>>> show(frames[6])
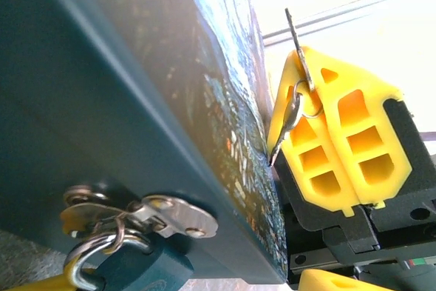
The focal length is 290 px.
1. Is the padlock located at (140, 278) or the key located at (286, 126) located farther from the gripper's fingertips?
the key
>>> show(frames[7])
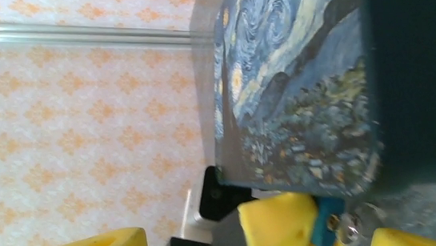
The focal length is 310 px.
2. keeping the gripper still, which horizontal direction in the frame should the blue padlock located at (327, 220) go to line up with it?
left
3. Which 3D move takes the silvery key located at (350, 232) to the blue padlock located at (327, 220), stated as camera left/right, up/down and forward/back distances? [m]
left: 0.01 metres, up: 0.00 metres, forward: 0.01 metres
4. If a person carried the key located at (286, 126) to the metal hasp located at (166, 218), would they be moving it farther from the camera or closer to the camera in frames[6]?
closer
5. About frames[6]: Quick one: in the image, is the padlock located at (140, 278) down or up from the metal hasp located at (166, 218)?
down
